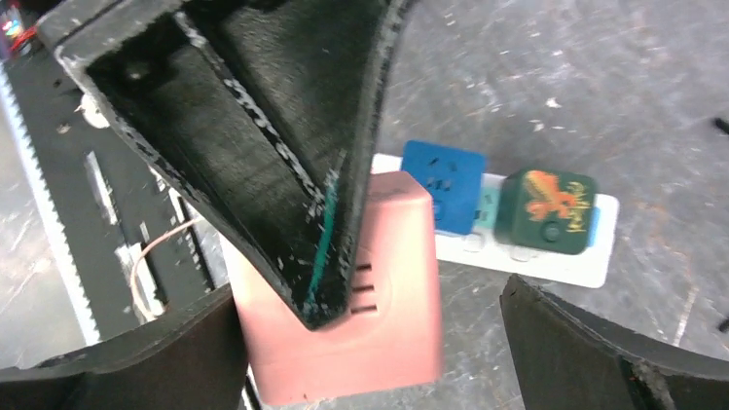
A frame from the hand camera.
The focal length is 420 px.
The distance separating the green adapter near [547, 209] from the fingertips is 18.7 cm.
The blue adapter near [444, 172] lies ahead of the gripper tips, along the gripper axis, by 13.9 cm.
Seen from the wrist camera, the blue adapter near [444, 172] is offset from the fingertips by 4.3 cm right.
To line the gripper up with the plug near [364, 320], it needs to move 0.4 cm left.
